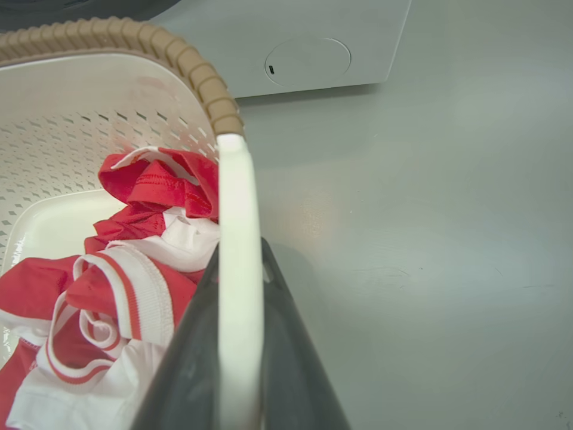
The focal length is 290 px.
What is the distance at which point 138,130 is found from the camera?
0.178m

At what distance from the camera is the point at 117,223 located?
0.621 ft

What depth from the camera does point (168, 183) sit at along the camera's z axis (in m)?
0.167

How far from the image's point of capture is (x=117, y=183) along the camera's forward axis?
19.0 centimetres
